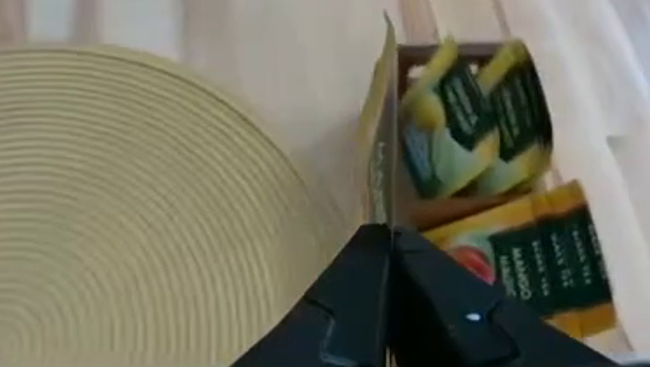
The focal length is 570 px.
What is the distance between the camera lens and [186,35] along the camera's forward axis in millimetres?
367

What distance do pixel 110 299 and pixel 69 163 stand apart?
85mm

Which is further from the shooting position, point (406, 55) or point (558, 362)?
point (406, 55)

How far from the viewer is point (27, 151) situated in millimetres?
328

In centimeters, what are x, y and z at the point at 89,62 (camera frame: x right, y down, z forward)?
(-14.6, -7.6, 35.5)

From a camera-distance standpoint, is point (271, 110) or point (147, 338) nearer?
point (147, 338)

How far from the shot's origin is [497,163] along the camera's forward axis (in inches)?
10.67

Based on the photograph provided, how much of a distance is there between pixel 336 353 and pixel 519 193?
8.92 inches

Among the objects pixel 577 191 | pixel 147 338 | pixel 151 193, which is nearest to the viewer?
pixel 577 191

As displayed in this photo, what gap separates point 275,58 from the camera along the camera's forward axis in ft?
1.190

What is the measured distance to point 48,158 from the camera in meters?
0.327

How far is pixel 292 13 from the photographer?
37.8cm

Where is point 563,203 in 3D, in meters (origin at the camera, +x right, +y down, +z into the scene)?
(0.107, 0.009, 0.252)

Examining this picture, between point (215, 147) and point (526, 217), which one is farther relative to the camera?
point (215, 147)

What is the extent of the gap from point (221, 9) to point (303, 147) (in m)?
0.117

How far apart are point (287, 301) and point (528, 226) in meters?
0.127

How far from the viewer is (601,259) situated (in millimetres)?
237

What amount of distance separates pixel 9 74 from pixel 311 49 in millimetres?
186

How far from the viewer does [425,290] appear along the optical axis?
0.264 ft

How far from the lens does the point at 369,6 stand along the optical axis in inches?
15.11

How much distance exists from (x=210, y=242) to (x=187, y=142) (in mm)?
63

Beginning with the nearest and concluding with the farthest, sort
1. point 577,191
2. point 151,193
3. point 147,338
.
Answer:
point 577,191, point 147,338, point 151,193

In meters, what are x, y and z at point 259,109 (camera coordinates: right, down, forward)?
(-0.040, -0.045, 0.347)
